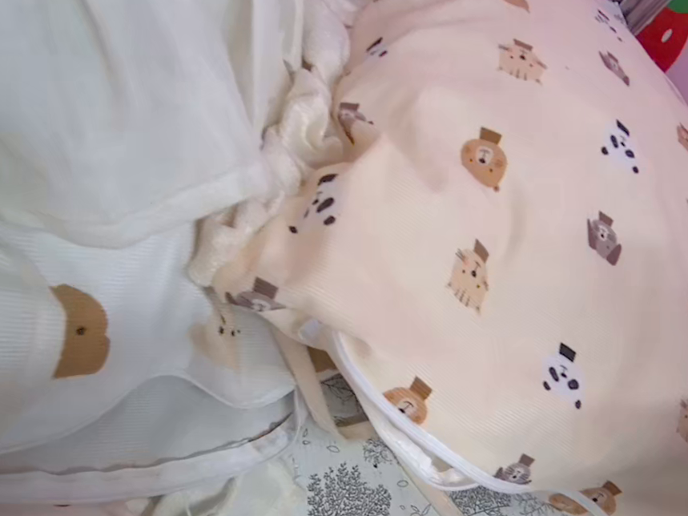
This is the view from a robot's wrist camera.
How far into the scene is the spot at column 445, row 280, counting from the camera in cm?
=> approximately 25.3cm
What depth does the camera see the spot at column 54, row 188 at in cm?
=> approximately 16.1cm
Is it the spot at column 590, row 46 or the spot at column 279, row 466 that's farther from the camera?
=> the spot at column 590, row 46
